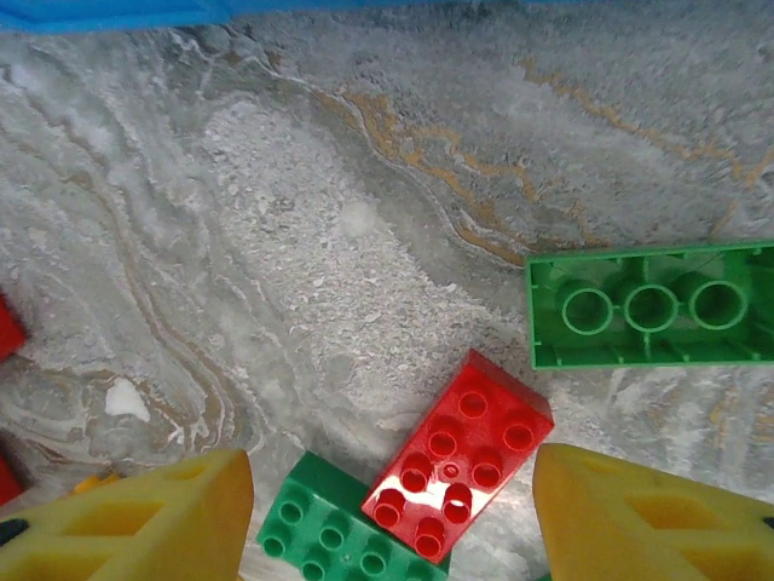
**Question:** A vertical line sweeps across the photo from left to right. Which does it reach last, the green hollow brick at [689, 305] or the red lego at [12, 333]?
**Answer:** the green hollow brick

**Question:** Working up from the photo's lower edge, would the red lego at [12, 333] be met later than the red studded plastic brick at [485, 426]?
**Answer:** yes

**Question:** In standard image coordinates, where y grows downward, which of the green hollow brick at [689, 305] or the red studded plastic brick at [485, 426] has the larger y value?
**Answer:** the red studded plastic brick

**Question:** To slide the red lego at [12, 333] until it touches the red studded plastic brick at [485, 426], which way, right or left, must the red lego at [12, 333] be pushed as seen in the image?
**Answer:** right

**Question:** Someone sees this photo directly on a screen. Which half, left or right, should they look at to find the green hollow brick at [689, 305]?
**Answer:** right

